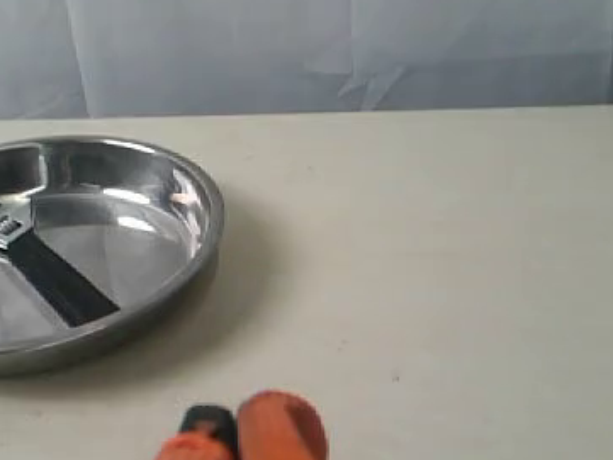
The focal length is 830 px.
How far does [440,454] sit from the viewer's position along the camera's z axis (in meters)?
0.386

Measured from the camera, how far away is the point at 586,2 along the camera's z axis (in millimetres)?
701

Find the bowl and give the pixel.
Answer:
[192, 253]

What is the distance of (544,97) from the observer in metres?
0.748

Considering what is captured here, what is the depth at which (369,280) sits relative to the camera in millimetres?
494

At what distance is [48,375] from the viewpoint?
42.6 centimetres

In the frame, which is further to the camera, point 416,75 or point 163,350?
point 416,75

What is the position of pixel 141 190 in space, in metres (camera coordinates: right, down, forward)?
(-0.112, -0.027, 0.561)

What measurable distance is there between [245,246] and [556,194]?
212mm

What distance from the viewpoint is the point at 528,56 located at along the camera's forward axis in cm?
72.8

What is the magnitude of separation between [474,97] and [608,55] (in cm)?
11.0

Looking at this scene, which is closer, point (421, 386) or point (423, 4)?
point (421, 386)

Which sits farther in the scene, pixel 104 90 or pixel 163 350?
pixel 104 90

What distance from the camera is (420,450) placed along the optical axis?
388 mm

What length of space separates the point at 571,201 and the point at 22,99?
0.487m

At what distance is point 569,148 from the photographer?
0.626 metres

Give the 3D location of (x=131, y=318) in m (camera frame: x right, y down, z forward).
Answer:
(-0.087, 0.044, 0.412)

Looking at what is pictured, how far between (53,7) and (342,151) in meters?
0.291
